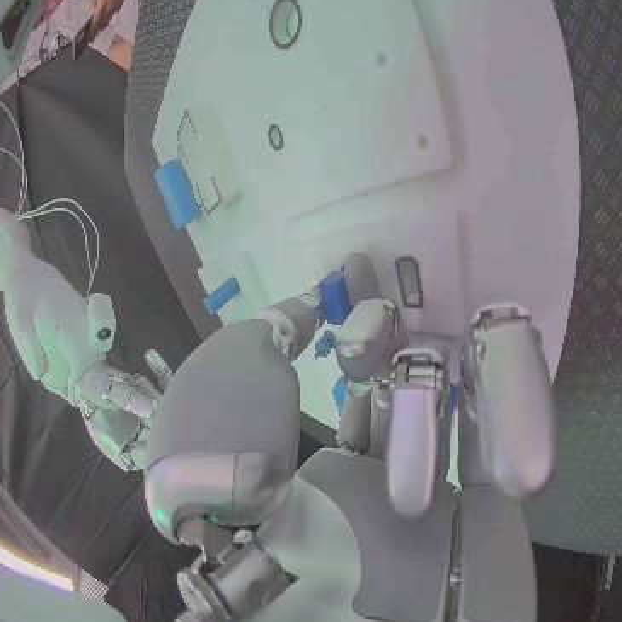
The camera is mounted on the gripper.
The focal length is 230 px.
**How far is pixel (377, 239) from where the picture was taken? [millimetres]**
111 millimetres

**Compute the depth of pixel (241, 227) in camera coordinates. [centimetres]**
19.6 centimetres

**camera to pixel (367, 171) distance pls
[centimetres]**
9.4 centimetres

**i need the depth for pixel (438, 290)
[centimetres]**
9.8 centimetres

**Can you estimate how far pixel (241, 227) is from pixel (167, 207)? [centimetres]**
10.5 centimetres

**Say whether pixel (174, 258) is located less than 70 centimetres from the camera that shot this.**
Yes

